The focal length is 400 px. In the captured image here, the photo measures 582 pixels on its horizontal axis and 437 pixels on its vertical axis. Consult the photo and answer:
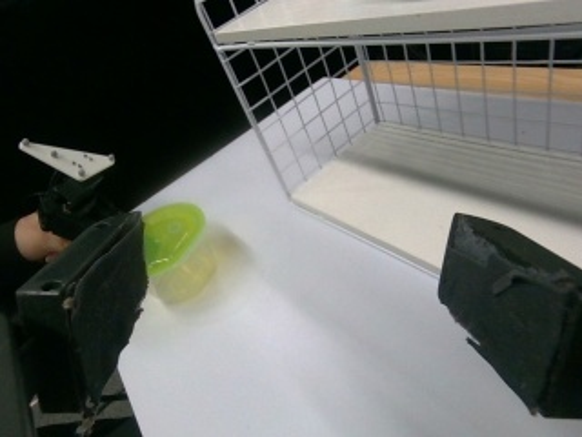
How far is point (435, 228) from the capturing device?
0.334 meters

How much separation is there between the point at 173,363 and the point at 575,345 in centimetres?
32.6

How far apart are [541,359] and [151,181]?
125.2 centimetres

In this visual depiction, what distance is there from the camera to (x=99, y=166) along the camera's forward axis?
0.404m

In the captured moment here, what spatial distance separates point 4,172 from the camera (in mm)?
992

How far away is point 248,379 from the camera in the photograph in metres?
0.303

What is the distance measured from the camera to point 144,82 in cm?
110.5

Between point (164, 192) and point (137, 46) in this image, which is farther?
point (137, 46)

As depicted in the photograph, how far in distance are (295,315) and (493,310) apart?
26.1 cm

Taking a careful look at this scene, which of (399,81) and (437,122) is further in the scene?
(399,81)

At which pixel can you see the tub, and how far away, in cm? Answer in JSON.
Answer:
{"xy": [171, 243], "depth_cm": 38.2}

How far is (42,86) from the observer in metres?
0.971

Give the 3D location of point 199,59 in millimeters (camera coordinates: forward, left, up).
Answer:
(1171, 279, 481)

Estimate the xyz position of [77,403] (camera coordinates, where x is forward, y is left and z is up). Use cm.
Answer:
(6.5, 3.7, -3.2)

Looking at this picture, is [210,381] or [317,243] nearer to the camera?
[210,381]

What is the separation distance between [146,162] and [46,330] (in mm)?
1215

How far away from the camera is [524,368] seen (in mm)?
76

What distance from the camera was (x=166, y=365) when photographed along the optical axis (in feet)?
1.113
